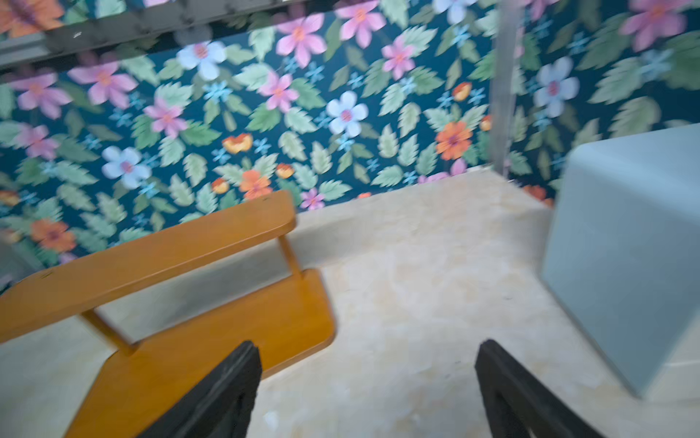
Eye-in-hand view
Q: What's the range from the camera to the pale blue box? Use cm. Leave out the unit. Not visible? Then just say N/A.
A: 20.0
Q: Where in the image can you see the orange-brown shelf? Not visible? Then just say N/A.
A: x=212, y=333
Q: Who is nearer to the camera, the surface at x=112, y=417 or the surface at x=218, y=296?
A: surface at x=112, y=417
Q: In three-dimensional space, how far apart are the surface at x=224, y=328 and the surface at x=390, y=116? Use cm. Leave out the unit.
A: 49.0
